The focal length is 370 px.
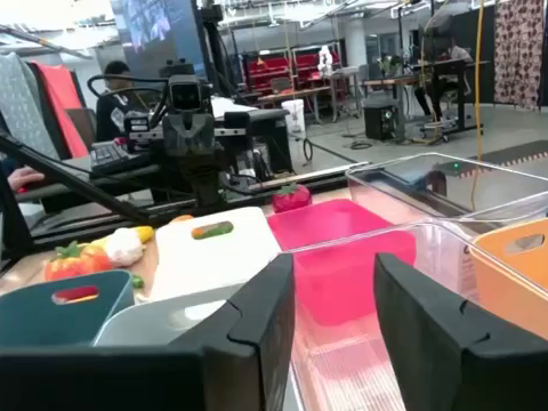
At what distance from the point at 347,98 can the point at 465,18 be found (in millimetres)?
1606

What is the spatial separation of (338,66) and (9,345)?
15.736 ft

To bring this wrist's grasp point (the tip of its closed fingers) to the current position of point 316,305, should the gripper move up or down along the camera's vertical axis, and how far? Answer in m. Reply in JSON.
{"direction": "down", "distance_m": 0.078}

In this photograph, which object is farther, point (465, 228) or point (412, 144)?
point (412, 144)

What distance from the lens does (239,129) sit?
0.598 metres

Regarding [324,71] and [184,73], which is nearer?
[184,73]

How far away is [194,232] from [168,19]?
904 millimetres

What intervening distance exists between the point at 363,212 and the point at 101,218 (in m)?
0.643

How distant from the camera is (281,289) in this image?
0.268 feet

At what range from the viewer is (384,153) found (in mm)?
3690

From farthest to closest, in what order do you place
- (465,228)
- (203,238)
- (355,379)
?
(203,238)
(465,228)
(355,379)

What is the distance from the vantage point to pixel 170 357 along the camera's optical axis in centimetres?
3.6

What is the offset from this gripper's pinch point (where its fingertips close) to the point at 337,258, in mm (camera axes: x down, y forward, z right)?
(31, 239, 42)

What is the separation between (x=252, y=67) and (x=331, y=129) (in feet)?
4.028

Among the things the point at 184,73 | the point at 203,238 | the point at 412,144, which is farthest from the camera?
the point at 412,144

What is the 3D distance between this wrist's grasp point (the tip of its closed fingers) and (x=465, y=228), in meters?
0.273

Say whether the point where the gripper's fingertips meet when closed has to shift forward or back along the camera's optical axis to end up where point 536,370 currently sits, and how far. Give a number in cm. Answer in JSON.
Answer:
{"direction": "back", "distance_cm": 6.7}

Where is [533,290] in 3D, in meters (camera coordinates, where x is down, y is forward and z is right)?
(0.057, 0.234, 0.173)

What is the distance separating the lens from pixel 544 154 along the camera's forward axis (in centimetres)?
299.9

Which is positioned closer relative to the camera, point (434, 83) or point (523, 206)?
point (523, 206)

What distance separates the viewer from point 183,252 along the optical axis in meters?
0.489

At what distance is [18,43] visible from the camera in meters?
4.265

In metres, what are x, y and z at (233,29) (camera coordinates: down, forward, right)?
(-2.113, 4.479, -0.480)

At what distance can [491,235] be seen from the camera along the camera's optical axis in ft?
1.075

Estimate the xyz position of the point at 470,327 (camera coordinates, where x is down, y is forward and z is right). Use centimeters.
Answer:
(2.1, 6.2, 3.4)

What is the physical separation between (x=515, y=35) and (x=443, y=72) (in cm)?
106.7

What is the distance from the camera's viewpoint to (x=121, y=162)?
3.090 feet
